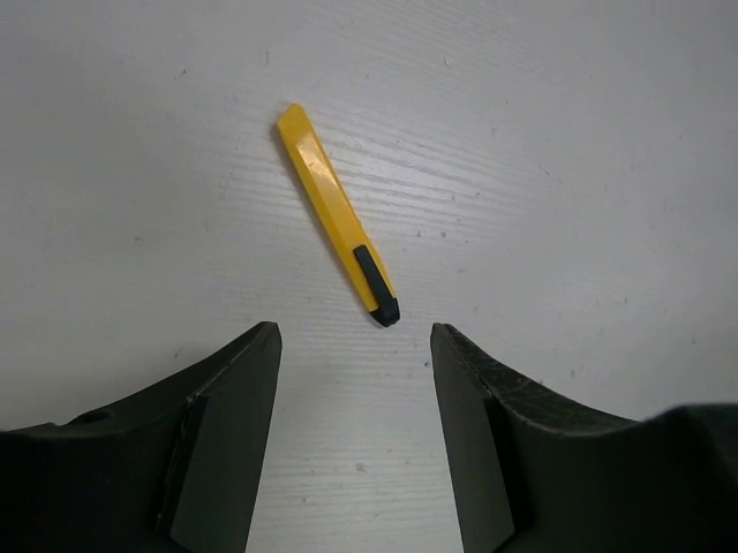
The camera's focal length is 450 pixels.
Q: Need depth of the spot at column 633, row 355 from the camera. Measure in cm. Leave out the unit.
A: 26.8
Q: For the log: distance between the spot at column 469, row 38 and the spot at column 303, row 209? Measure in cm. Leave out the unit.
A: 12.4
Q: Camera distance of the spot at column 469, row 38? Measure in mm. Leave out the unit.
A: 225
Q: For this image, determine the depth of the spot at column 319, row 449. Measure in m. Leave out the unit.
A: 0.195
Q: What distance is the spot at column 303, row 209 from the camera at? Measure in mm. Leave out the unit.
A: 193
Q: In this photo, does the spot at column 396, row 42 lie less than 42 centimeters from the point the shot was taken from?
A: yes
